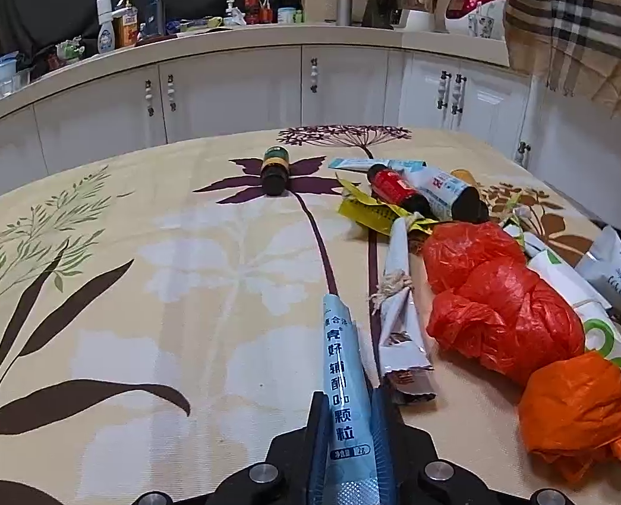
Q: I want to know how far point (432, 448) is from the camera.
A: 7.9 cm.
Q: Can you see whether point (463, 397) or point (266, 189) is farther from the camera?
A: Point (266, 189).
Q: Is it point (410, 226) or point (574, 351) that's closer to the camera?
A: Point (574, 351).
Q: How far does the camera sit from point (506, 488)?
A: 9.2 cm.
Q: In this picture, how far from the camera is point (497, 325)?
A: 11.8 cm.
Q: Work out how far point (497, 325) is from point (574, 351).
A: 3.1 cm.
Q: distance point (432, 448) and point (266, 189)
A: 23.0 cm.
